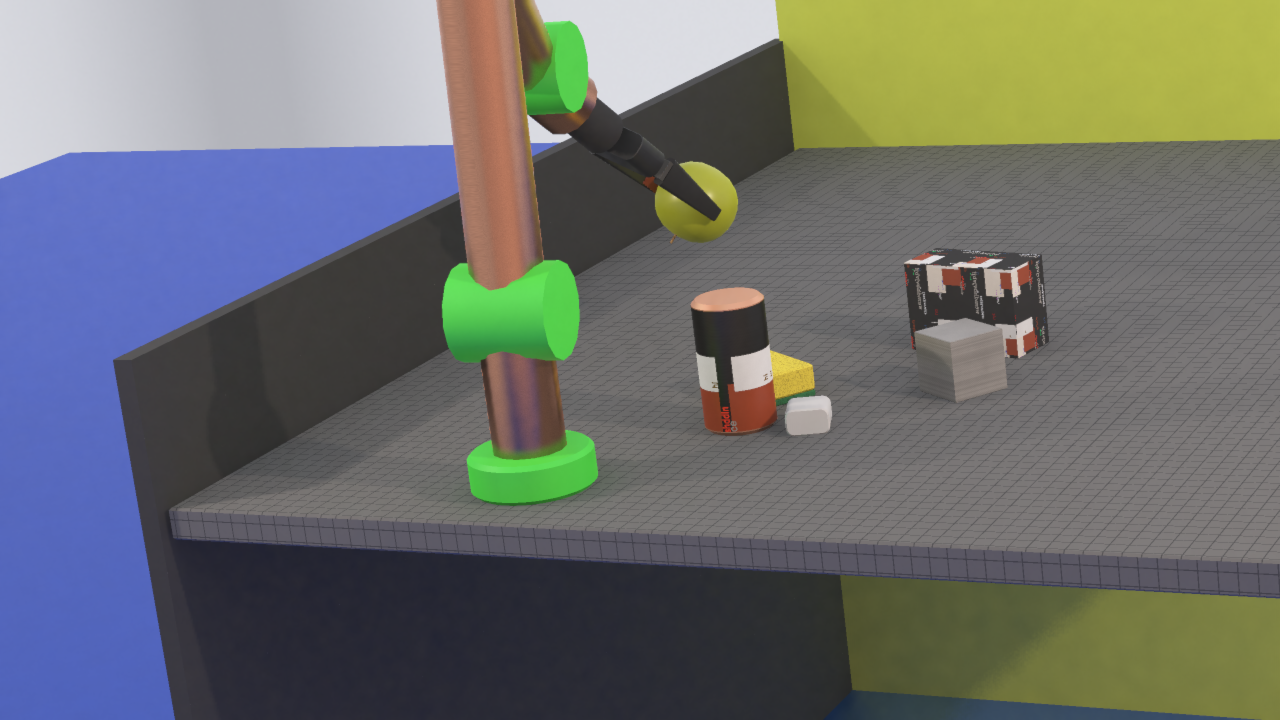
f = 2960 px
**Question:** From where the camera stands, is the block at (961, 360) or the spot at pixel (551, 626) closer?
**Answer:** The block at (961, 360)

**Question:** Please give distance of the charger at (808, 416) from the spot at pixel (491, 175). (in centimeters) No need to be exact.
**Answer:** 37 cm

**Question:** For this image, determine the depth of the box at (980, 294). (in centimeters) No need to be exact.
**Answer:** 279 cm

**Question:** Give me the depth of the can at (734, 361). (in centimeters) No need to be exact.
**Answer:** 263 cm

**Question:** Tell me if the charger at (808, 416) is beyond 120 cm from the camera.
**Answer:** Yep

